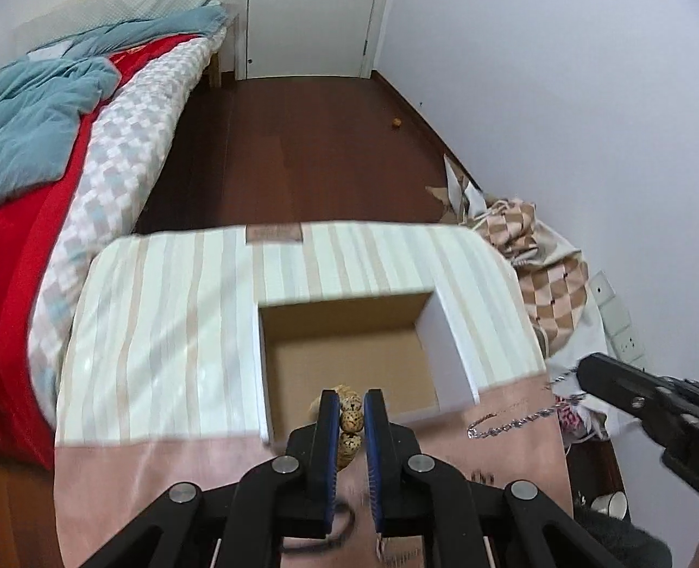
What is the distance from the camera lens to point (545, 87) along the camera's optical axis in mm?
797

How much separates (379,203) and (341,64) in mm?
1482

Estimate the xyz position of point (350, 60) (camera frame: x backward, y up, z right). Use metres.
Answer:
(-1.974, 1.588, 0.005)

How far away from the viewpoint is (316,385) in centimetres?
32.1

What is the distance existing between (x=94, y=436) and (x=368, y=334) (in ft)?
1.06

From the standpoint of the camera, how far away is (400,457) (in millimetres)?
82

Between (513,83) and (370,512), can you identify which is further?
(513,83)

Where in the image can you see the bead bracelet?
[351,421]

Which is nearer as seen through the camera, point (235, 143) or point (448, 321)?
point (448, 321)

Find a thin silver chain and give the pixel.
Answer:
(510,426)

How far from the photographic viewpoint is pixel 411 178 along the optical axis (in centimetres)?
136.6

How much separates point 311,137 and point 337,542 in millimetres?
1548

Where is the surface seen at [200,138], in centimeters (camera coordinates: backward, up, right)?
(-137.9, 71.3, -70.7)

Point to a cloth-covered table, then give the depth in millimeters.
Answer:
[157, 322], 330 millimeters

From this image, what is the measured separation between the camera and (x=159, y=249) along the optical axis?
0.39 metres

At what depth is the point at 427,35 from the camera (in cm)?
135.6

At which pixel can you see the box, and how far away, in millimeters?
[445,333], 312 millimeters

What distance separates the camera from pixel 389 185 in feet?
4.29

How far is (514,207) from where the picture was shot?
809 mm

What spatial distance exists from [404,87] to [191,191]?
1.38 meters

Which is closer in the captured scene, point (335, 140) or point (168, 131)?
point (168, 131)
